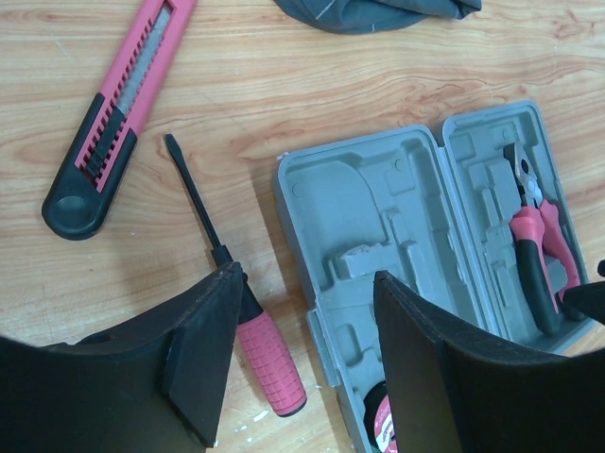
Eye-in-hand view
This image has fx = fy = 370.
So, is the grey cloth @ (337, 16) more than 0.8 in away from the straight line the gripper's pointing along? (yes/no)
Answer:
Yes
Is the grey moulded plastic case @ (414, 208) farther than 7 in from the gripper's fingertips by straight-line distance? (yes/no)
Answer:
No
